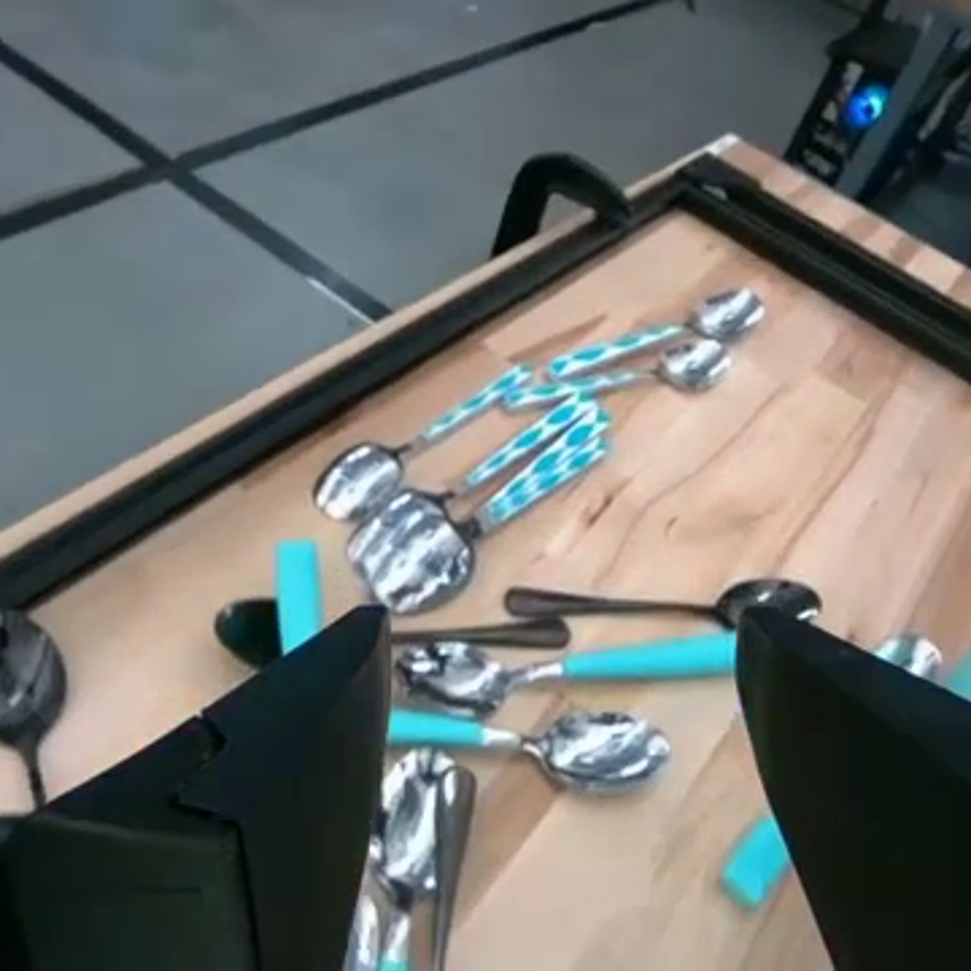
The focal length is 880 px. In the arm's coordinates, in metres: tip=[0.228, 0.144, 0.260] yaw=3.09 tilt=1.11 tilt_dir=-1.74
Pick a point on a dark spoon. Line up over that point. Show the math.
Dark spoon: at (246, 621)
Where the gripper would land: below the picture
Gap right in the picture ≈ -0.059 m
Gap up in the picture ≈ 0.158 m
Picture right, in the arm's axes = (cos(yaw), sin(yaw)) = (cos(3.09), sin(3.09)) = (-0.999, 0.052)
Picture up, in the arm's axes = (-sin(yaw), cos(yaw)) = (-0.052, -0.999)
Move = gap right * picture right + gap up * picture up = -0.059 * (-0.999, 0.052) + 0.158 * (-0.052, -0.999) = (0.051, -0.161) m
New position = tip + move = (0.228, 0.144) + (0.051, -0.161) = (0.279, -0.017) m
Distance to move = sqrt(0.051^2 + (-0.161)^2) = 0.169 m
Already lined up (within 0.02 m)? 0.169 >= 0.02, so no
